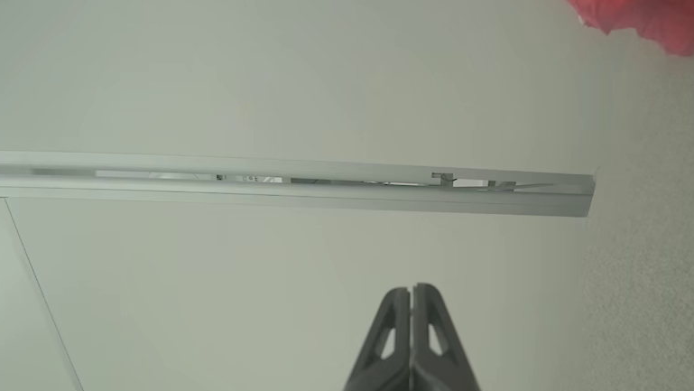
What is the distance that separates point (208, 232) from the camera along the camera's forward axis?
2.568 ft

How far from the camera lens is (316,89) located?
2.291 ft

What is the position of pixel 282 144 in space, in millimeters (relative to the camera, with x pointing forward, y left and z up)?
(729, 97, 75)

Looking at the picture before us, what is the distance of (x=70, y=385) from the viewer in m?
0.922

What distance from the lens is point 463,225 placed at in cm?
72.0

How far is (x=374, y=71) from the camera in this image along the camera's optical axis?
677mm

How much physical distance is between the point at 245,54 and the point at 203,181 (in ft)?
0.679

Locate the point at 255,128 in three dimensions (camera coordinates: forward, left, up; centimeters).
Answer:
(72.5, 13.6, 9.8)

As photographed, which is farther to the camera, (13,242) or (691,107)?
(13,242)

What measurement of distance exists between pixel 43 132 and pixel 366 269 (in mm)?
544

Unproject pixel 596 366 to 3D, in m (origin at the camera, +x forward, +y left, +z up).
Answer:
(0.296, -0.185, -0.126)

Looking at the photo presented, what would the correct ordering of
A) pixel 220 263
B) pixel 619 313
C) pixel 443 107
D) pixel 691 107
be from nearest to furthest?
1. pixel 691 107
2. pixel 619 313
3. pixel 443 107
4. pixel 220 263

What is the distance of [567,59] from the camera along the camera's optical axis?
2.059ft

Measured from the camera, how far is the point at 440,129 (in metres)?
0.685

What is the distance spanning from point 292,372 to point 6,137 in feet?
1.977

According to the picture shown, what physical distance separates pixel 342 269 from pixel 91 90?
1.515 ft

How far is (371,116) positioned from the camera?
69.7cm

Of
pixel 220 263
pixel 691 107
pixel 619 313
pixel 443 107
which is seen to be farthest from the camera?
pixel 220 263

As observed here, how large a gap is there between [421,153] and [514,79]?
0.562 ft

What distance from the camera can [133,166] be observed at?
0.761 metres

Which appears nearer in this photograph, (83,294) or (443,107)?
(443,107)

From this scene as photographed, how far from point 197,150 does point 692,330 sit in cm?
69.5

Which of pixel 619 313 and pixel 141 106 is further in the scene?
pixel 141 106
